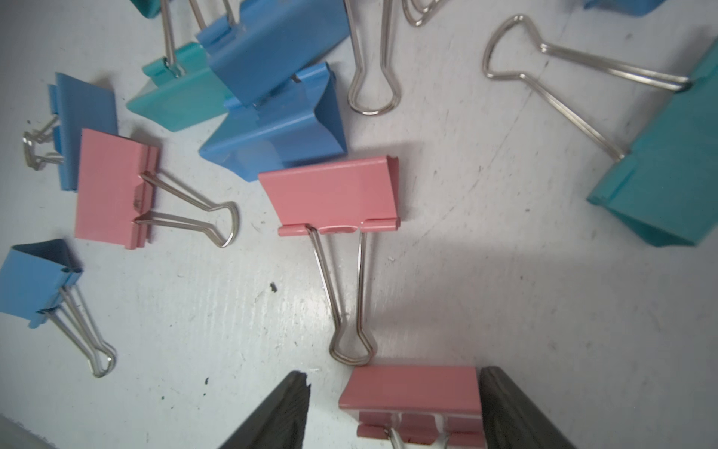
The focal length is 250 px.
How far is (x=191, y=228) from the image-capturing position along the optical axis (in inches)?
4.61

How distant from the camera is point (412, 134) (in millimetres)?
89

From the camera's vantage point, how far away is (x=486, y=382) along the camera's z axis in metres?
0.085

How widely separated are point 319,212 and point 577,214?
0.085 metres

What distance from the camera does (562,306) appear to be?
0.081m

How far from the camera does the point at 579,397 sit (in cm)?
8.2

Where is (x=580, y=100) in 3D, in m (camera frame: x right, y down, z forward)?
(0.062, -0.038, 0.076)

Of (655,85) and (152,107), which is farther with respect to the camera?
(152,107)

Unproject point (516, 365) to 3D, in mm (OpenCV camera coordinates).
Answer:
(49, 42, 86)

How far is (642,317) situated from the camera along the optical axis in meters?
0.076

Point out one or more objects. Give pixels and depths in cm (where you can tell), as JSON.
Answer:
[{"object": "pink binder clip", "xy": [411, 391]}, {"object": "table", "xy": [544, 311], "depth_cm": 8.3}]

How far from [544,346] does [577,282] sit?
0.88 inches

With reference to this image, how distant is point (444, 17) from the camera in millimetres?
83

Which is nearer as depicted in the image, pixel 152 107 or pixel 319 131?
pixel 319 131

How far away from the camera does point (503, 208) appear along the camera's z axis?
0.084m

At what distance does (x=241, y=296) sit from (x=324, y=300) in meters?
0.043

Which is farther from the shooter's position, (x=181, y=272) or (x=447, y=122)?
(x=181, y=272)

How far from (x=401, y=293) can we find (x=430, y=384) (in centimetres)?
2.9
